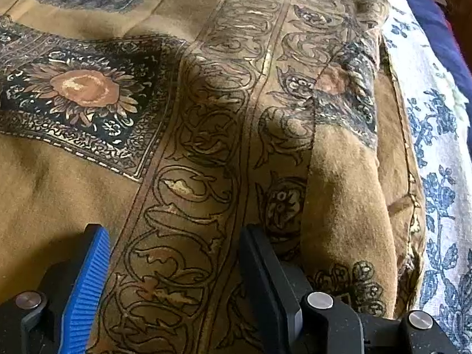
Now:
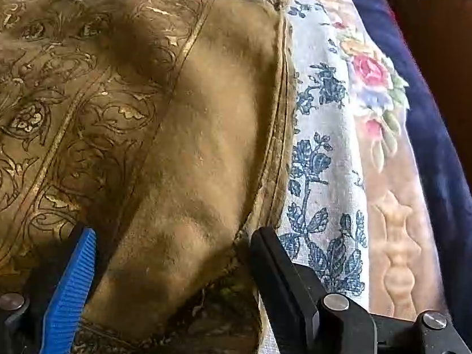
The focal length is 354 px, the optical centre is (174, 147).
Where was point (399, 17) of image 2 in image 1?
[454, 29]
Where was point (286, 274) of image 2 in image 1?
on the gripper
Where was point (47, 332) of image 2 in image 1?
on the gripper
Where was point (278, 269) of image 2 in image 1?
on the gripper
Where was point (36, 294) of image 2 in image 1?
on the gripper
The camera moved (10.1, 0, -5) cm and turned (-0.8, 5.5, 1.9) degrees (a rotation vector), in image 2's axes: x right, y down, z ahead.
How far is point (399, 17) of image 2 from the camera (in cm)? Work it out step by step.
In image 1: (454, 29)
Lens distortion: too large to triangulate
Depth ~ 152.2 cm
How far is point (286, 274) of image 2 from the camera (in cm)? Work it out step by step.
In image 1: it moves with the camera, so can't triangulate
Depth ~ 8.3 cm
